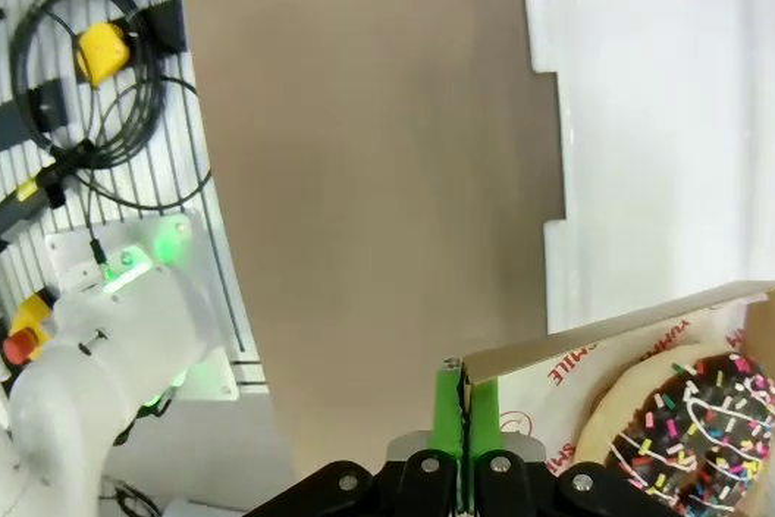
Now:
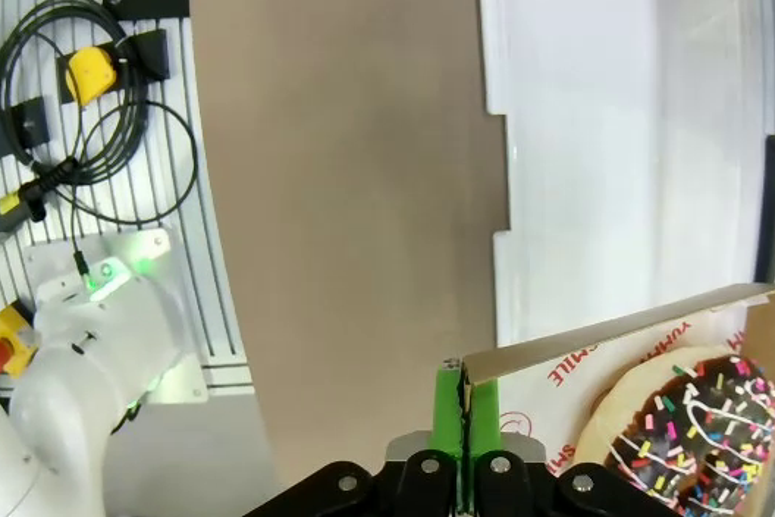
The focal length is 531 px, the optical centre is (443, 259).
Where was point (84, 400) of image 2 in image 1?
[83, 402]
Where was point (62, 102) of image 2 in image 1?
[78, 82]
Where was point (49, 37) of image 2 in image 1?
[60, 16]
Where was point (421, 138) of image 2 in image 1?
[455, 106]
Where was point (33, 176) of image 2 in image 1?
[50, 161]
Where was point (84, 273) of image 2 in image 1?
[101, 263]
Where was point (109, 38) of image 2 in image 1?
[121, 13]
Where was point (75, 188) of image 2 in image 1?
[94, 172]
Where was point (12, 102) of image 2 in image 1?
[30, 84]
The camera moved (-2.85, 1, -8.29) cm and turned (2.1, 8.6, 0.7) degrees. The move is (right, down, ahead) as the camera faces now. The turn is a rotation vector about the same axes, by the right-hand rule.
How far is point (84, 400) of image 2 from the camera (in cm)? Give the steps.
Match in image 1: (83, 402)
Lens distortion: too large to triangulate
Depth ≈ 39.9 cm
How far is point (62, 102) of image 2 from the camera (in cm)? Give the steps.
Match in image 1: (78, 82)
Lens distortion: too large to triangulate
Depth ≈ 50.0 cm
